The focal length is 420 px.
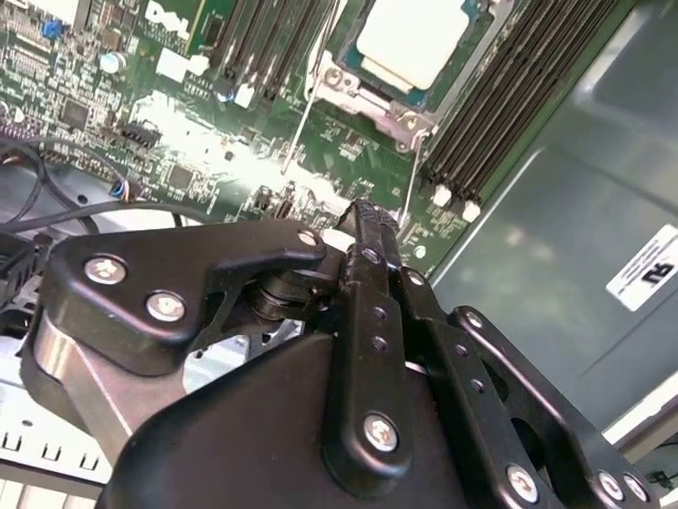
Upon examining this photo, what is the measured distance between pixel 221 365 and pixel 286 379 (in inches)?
5.18

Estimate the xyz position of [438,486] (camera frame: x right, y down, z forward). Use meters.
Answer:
(0.016, 0.037, 0.066)

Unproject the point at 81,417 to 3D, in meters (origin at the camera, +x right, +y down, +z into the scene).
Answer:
(-0.045, 0.029, 0.073)

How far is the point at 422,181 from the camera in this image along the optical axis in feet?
0.748

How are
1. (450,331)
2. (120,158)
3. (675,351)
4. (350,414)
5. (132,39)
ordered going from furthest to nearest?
1. (120,158)
2. (132,39)
3. (675,351)
4. (450,331)
5. (350,414)

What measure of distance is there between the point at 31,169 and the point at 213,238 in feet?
0.684

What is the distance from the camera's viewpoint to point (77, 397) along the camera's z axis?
68 mm

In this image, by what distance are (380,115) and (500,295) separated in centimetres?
10.9

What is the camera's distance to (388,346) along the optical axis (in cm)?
8.3

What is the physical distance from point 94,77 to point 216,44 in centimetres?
6.6

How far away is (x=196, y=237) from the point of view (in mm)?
91

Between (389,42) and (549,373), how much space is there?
0.161m

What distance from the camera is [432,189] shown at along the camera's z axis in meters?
0.226

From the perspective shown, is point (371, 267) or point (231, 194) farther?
point (231, 194)

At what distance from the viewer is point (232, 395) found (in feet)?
0.210

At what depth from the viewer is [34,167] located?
22.3 cm

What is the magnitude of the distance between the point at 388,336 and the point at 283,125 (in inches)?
6.47

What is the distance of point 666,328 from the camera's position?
13.2 cm

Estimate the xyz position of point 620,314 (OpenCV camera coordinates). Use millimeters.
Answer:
(101, 22, 149)

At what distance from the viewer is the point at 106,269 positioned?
6.9 cm

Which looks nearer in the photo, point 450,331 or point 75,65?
point 450,331

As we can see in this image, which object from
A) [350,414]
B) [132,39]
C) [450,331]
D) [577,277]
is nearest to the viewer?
[350,414]

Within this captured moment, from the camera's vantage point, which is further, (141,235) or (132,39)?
(132,39)
